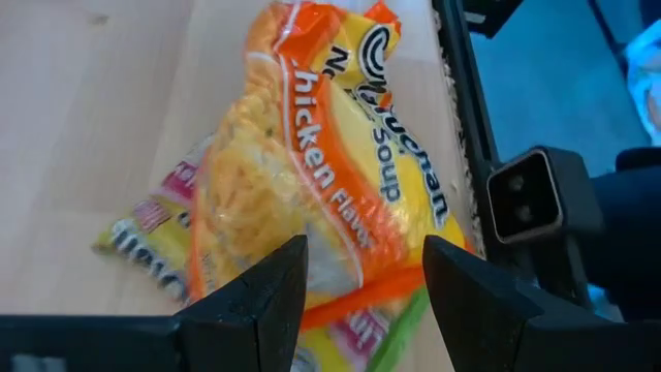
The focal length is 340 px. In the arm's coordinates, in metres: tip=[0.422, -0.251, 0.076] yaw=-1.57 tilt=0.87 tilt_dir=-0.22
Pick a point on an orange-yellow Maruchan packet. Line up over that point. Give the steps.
Orange-yellow Maruchan packet: at (317, 171)
Going straight down, the gripper lands at: (358, 253)
Error right in the picture: about -0.017 m
Error up in the picture: about 0.022 m
Picture right, in the arm's axes = (cos(yaw), sin(yaw)) = (cos(-1.57), sin(-1.57)) = (0.001, -1.000)
Picture up, in the arm's axes = (-sin(yaw), cos(yaw)) = (1.000, 0.001)
Move = error right * picture right + error up * picture up = -0.017 * (0.001, -1.000) + 0.022 * (1.000, 0.001) = (0.022, 0.017) m
Target = tip + move = (0.422, -0.251) + (0.022, 0.017) = (0.444, -0.234) m
Length of the move = sqrt(0.022^2 + 0.017^2) = 0.028 m
Already lined up (within 0.02 m)? 0.028 >= 0.02, so no
